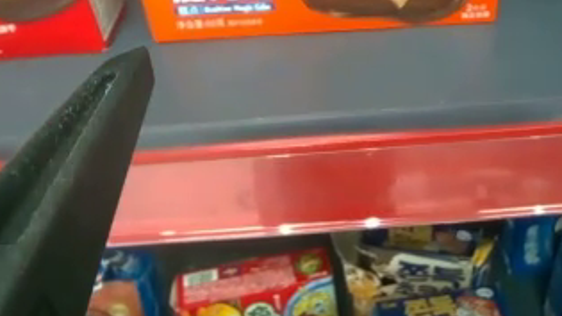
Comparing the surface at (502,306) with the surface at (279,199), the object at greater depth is the surface at (502,306).
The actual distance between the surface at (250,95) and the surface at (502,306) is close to 0.312 m.
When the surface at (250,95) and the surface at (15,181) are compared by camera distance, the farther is the surface at (250,95).
